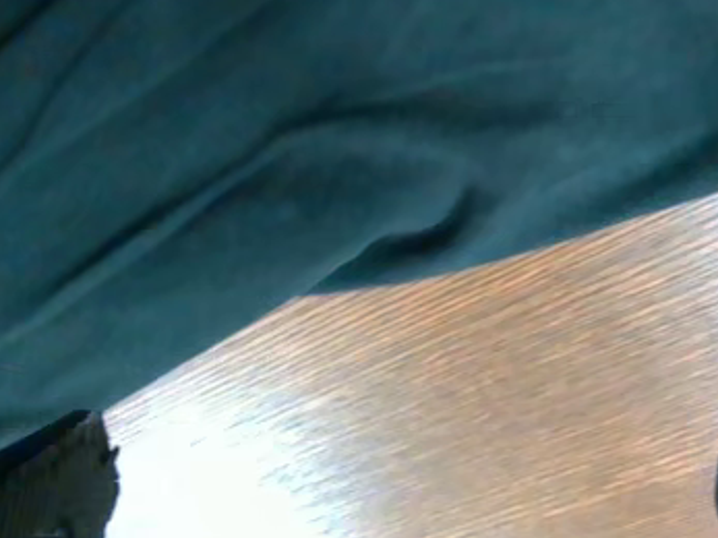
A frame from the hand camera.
In the photo, the fabric located at (195, 77) is found to the left of the gripper.
On the wrist cam picture, the fabric located at (195, 77) is away from where the fingers aim, vertically, by 0.022 m up.
Along where the gripper points, the separation between its tips and the fabric located at (195, 77) is 0.123 m.
